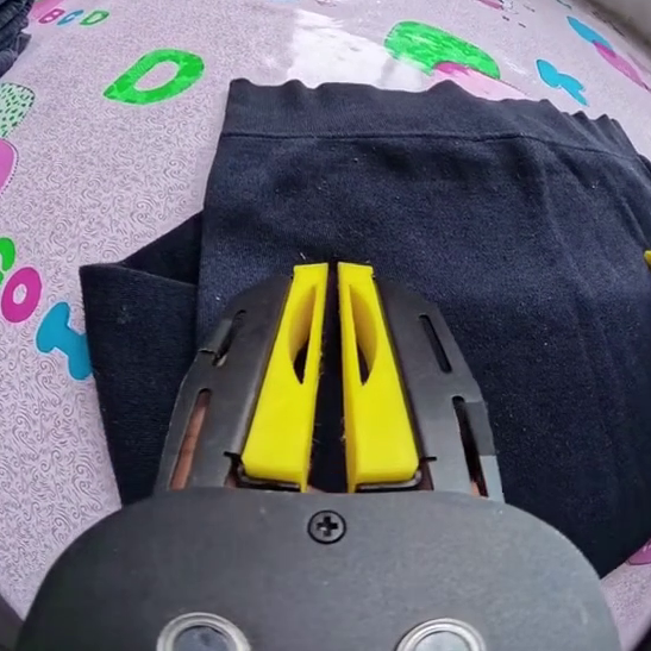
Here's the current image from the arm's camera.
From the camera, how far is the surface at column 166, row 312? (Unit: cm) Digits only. 15.2
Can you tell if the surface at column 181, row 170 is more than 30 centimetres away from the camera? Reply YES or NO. NO.
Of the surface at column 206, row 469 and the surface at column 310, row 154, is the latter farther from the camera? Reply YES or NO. YES.
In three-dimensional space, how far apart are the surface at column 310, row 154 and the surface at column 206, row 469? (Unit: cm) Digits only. 19.0
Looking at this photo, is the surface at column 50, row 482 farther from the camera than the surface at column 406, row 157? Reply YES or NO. NO.
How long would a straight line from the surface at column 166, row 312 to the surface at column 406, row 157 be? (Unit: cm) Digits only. 17.5
